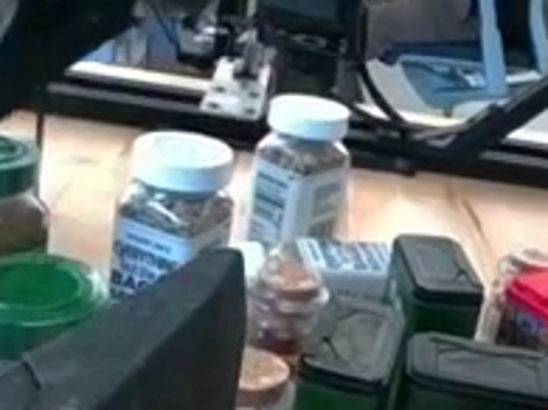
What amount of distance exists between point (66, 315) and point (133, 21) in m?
0.130

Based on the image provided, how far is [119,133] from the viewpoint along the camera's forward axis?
2.459 feet

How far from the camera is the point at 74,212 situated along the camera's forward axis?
603 millimetres

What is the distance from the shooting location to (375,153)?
766mm

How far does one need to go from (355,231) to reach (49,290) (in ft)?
1.214

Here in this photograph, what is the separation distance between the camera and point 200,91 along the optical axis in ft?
2.644

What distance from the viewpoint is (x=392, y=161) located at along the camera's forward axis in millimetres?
761

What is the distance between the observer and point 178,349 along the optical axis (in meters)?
0.085

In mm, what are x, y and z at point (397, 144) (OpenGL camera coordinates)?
(105, 51, -761)

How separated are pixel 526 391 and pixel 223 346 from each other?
24.0 centimetres

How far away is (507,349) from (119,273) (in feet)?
0.604

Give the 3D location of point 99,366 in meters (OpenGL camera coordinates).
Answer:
(-0.014, -0.013, -0.077)

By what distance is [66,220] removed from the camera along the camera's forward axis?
0.588m

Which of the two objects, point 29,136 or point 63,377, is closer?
point 63,377

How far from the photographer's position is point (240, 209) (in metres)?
0.636

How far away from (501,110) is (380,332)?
17.93 inches

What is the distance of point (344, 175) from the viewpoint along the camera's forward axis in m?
0.526

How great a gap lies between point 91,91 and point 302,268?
0.410m

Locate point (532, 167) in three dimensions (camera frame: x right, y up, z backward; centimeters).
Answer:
(22.2, 3.2, -76.3)

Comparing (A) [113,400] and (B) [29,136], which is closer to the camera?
(A) [113,400]
